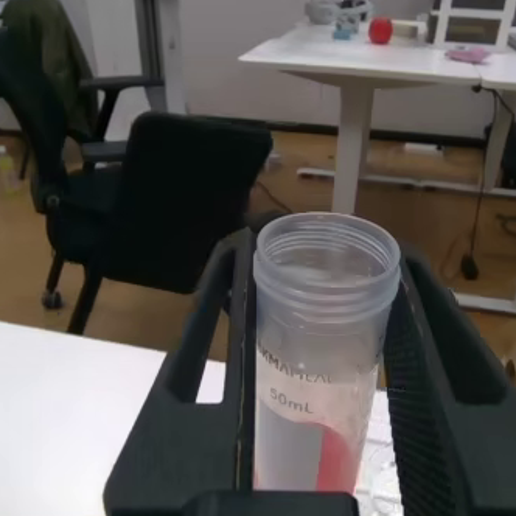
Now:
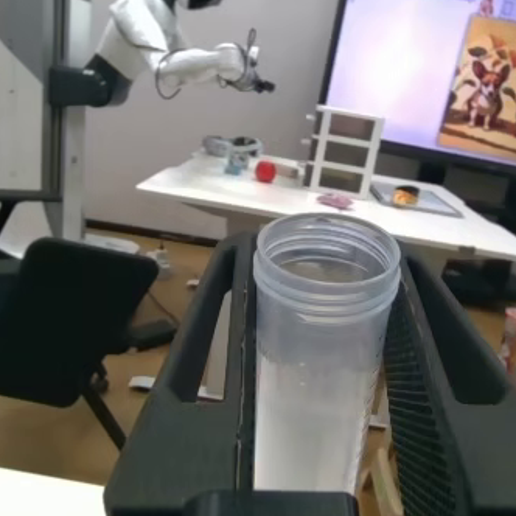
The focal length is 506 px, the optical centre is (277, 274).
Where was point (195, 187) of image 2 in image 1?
[301, 54]
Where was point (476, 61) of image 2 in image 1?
out of view
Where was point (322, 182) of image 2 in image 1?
[449, 37]
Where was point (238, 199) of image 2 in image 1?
[352, 63]
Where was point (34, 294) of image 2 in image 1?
[145, 176]
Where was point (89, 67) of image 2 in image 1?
out of view
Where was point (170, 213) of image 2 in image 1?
[274, 100]
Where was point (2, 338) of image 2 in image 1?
[119, 224]
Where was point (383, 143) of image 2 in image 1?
out of view
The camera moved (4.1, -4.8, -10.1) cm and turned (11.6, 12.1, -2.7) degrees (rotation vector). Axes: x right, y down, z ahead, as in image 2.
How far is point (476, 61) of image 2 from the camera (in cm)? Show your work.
Same point in image 1: out of view, so can't triangulate
Estimated depth ≈ 251.0 cm
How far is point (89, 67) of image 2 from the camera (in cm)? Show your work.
Same point in image 1: out of view, so can't triangulate
Estimated depth ≈ 174.8 cm
